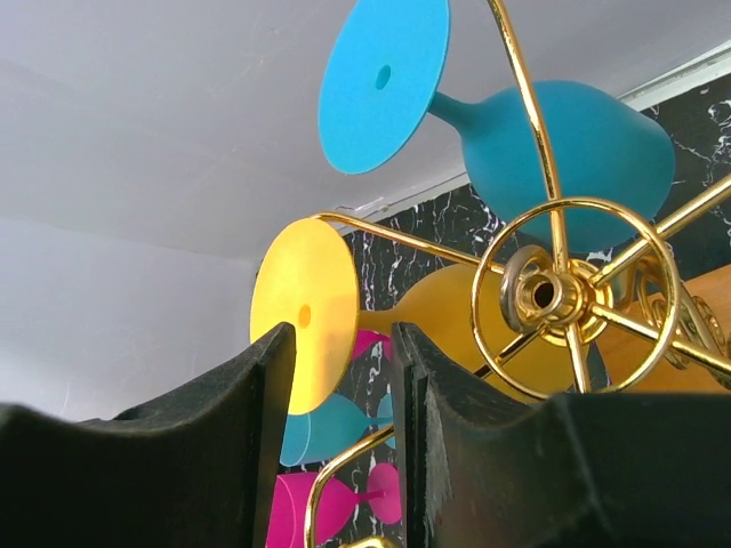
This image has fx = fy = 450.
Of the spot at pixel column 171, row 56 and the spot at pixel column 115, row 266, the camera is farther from the spot at pixel column 115, row 266.
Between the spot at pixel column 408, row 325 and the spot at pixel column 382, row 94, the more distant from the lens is the spot at pixel column 382, row 94.
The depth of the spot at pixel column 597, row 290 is 5 in.
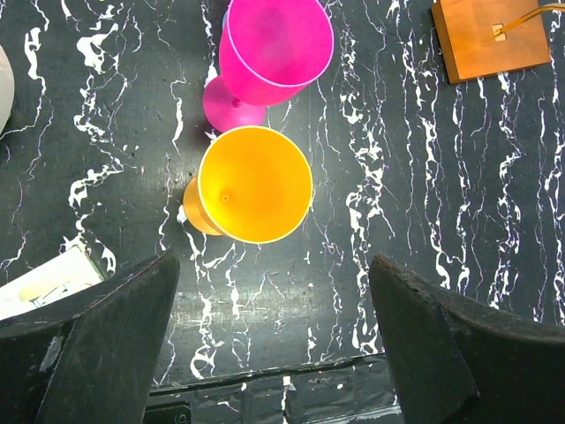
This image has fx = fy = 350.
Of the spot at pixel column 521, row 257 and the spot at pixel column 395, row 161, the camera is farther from the spot at pixel column 521, row 257.
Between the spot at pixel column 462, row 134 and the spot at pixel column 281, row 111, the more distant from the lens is the spot at pixel column 462, row 134.
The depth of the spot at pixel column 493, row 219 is 21 in.
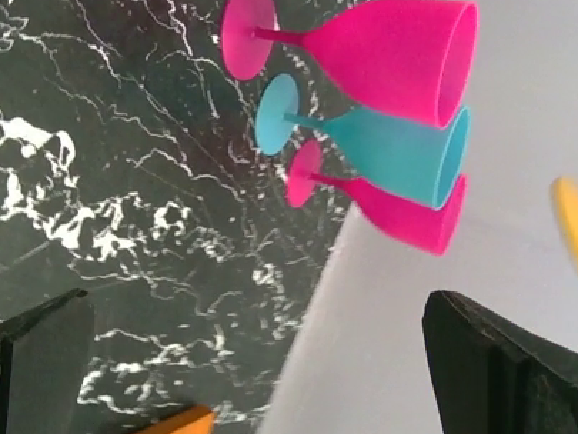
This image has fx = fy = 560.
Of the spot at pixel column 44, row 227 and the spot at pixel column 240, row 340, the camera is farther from the spot at pixel column 240, row 340.
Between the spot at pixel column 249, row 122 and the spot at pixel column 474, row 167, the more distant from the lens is the spot at pixel column 474, row 167.
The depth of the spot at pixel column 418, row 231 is 21 in.
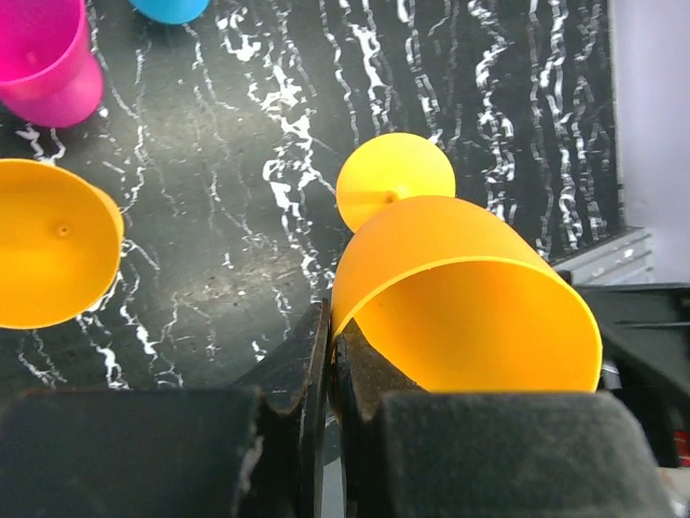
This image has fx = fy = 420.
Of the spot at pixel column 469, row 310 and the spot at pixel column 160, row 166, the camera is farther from the spot at pixel column 160, row 166.
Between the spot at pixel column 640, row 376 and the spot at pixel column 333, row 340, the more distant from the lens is the spot at pixel column 640, row 376.
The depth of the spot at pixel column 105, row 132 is 14 in.
